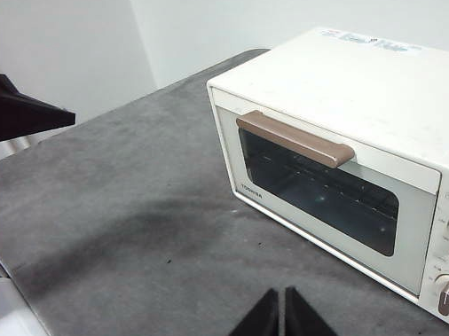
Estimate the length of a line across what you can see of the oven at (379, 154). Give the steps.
True span ~ 26.4 cm
Edges: (324, 248), (442, 51)
Apparent span = sqrt((442 - 324)**2 + (248 - 51)**2) = 230 px
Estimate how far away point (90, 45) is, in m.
1.418
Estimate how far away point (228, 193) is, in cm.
63.2
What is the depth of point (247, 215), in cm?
58.7
